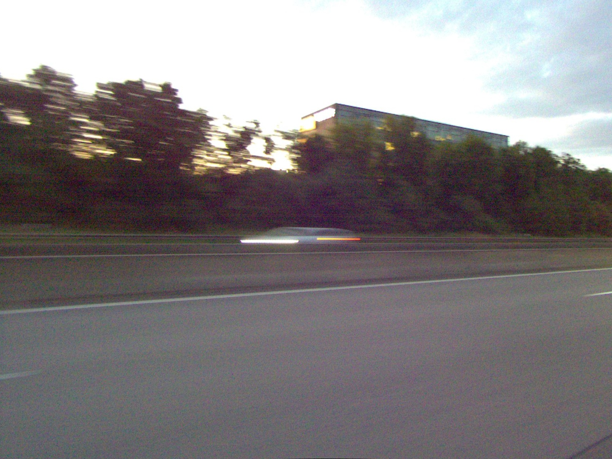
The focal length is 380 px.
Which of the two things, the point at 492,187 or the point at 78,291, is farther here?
the point at 492,187

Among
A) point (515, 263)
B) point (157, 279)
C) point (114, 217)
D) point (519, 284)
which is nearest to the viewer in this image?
point (157, 279)

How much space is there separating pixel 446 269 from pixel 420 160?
36.9 meters

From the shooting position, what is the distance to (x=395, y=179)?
4708cm

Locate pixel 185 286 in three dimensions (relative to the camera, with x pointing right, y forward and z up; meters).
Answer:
(-2.66, 8.58, -1.22)

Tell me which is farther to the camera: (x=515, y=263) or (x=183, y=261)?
(x=515, y=263)

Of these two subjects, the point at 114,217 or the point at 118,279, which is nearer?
the point at 118,279

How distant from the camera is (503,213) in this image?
57018mm

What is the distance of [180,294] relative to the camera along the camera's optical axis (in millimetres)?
8459

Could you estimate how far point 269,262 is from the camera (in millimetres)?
9616

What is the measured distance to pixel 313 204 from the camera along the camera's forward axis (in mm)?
40596

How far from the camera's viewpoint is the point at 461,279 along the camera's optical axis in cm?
1164

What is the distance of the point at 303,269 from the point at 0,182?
27.9m

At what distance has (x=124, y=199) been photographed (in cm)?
3697

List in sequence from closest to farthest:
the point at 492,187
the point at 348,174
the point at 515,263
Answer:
the point at 515,263
the point at 348,174
the point at 492,187

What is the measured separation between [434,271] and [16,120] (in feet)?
127

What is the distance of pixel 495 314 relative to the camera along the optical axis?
21.8 feet

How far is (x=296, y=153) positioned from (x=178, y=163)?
14.4 metres

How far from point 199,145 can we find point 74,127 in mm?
9592

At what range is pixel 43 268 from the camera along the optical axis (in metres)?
7.54

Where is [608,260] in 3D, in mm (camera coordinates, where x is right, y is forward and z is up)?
(14905, 17565, -1454)

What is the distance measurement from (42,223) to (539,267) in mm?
32028

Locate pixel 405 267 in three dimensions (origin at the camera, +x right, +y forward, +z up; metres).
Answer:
(3.15, 11.67, -1.16)
